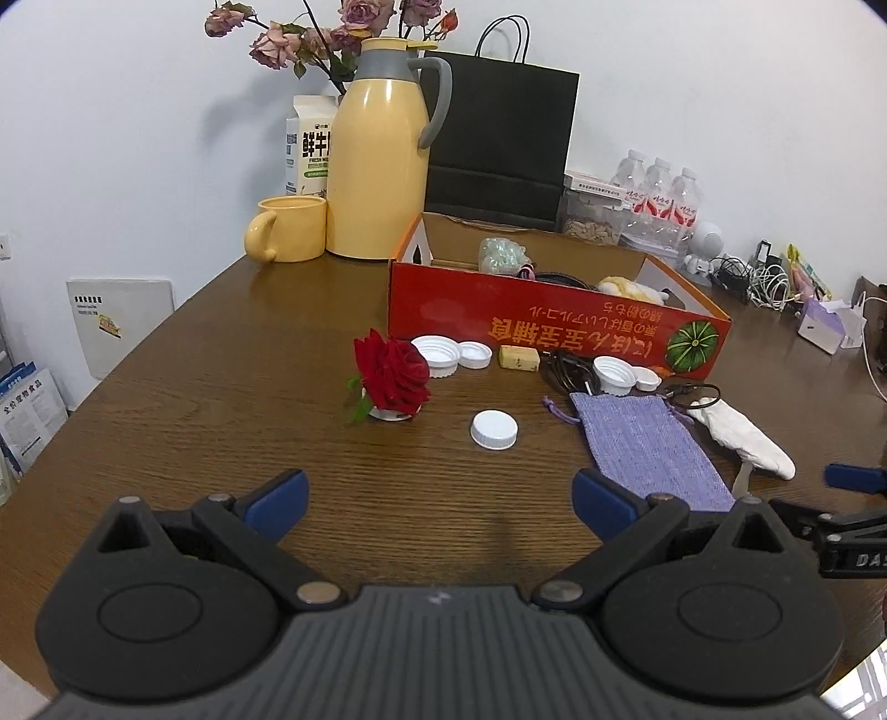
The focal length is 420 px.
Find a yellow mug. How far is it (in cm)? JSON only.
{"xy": [287, 231], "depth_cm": 48.8}
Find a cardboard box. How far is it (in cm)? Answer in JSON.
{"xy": [438, 293], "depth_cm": 33.3}
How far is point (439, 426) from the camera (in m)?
0.269
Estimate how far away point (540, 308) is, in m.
0.334
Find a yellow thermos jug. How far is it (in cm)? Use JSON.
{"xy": [383, 133], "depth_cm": 45.3}
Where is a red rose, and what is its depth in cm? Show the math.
Pixel: (392, 368)
Endpoints: (369, 334), (417, 410)
Size in the image = sqrt((417 - 369)**2 + (410 - 334)**2) = 90 px
True size ~ 5.6 cm
Depth = focal length * true size / size in the image = 420 * 5.6 / 90 = 26.1 cm
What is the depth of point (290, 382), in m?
0.293
